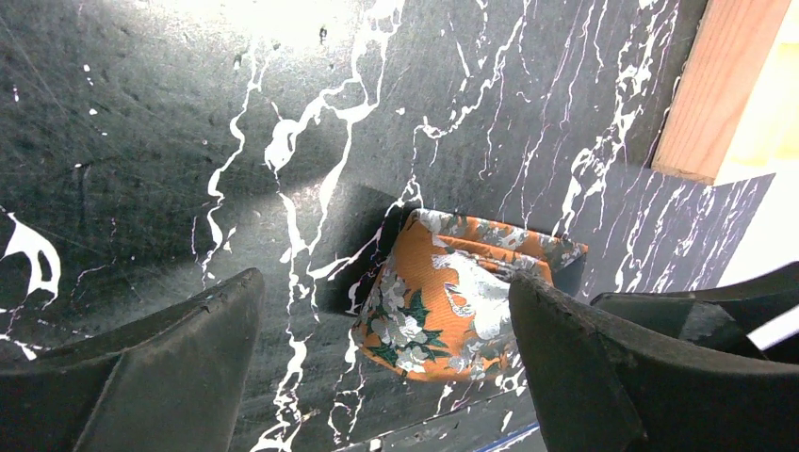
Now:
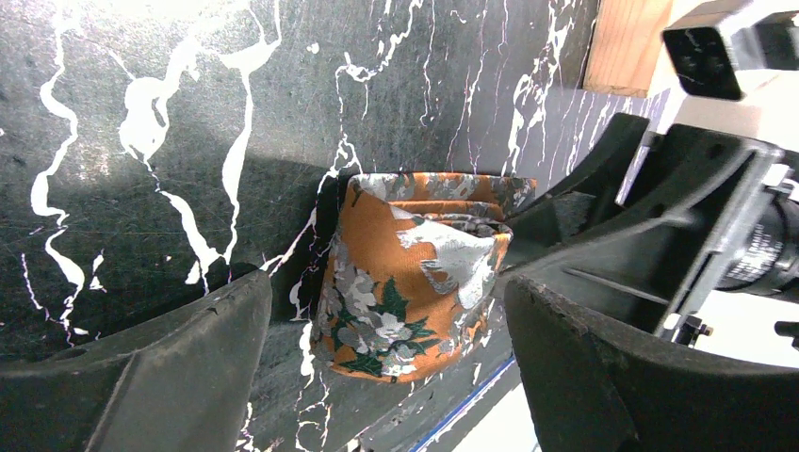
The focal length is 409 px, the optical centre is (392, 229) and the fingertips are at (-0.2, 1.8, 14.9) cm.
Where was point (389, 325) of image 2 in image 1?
[410, 326]
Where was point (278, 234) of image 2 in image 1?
[349, 240]
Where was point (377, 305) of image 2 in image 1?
[404, 308]
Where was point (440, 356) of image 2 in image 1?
[448, 369]
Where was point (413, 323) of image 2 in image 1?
[429, 331]
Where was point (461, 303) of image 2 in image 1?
[476, 331]
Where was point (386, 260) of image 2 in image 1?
[419, 273]
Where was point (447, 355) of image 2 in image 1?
[454, 371]
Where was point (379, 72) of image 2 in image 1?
[449, 132]
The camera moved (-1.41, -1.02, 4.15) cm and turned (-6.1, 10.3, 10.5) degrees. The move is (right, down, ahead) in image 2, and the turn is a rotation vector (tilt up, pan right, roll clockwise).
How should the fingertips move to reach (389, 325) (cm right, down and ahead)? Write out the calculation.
Same point in image 1: (410, 326)
Lens distortion: small
Corrected for the turn = (410, 326) rotated by (6.1, -10.3, -10.5) degrees = (350, 283)
Shift in y = 283 − 325 = -42 px
Pixels from centre = 283 − 229 = 54 px
Depth = (focal length × move down − pixels from centre × move ahead) / shift = (409 × (-1.02) − 54 × 4.15) / (-42) = (-417.18 − 224.1) / (-42) = -641.28 / (-42) = 15.3 cm
Right of the camera = (x − centre x) × depth / focal length = (389 − 392) × 15.3 / 409 = -0.1 cm
Down from the camera = (y − centre y) × depth / focal length = (325 − 229) × 15.3 / 409 = 3.6 cm
Offset = (right, down, depth) − fingertips = (-0.1, 3.6, 15.3) − (-0.2, 1.8, 14.9) = (0.1, 1.8, 0.4) cm
Between the fingers? maybe
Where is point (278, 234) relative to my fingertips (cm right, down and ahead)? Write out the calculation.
Same point in image 1: (349, 240)
Lens distortion: small
Corrected for the turn = (349, 240) rotated by (6.1, -10.3, -10.5) degrees = (271, 211)
Shift in y = 211 − 234 = -23 px
Pixels from centre = 211 − 229 = -18 px
Depth = (focal length × move down − pixels from centre × move ahead) / shift = (409 × (-1.02) − (-18) × 4.15) / (-23) = (-417.18 − (-74.7)) / (-23) = -342.48 / (-23) = 14.9 cm
Right of the camera = (x − centre x) × depth / focal length = (278 − 392) × 14.9 / 409 = -4.2 cm
Down from the camera = (y − centre y) × depth / focal length = (234 − 229) × 14.9 / 409 = 0.2 cm
Offset = (right, down, depth) − fingertips = (-4.2, 0.2, 14.9) − (-0.2, 1.8, 14.9) = (-4.0, -1.6, 0.0) cm
Between the fingers? maybe
